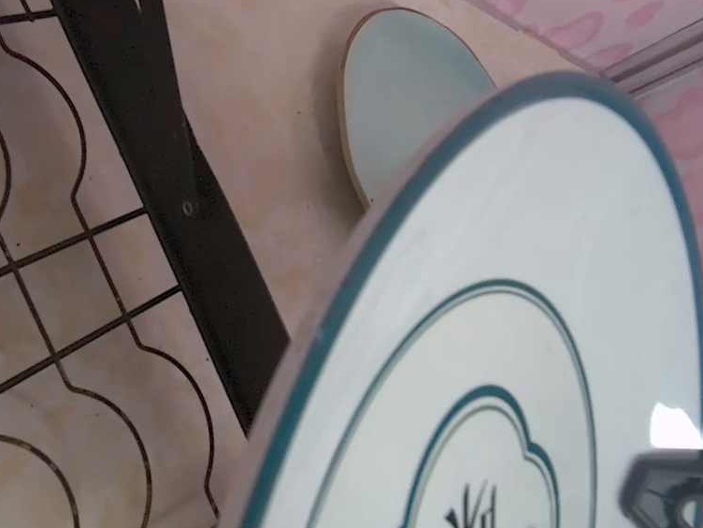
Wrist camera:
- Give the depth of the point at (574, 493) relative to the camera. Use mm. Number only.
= 180
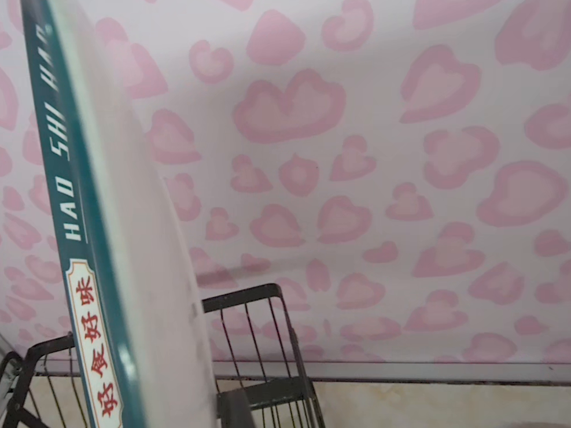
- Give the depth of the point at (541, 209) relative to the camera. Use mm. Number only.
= 428
